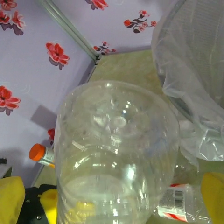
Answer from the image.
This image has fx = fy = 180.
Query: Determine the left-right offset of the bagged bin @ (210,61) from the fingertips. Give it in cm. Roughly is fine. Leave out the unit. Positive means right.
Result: 15
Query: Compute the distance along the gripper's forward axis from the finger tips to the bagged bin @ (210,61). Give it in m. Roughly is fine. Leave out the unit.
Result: 0.21
